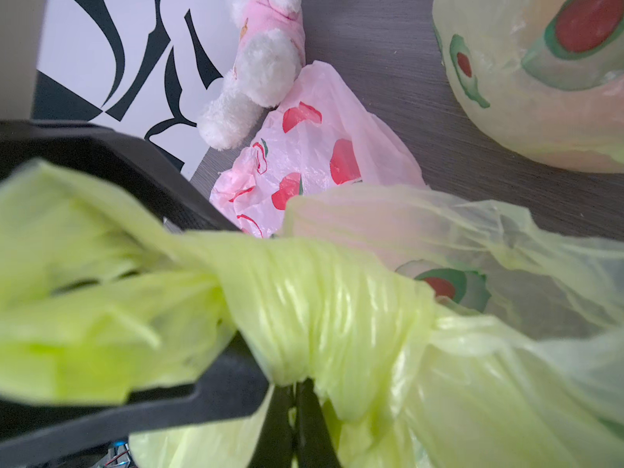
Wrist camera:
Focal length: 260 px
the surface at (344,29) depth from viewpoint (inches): 16
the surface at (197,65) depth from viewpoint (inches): 20
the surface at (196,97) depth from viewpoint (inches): 21
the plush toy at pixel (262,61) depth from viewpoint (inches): 11
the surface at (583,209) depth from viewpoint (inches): 8
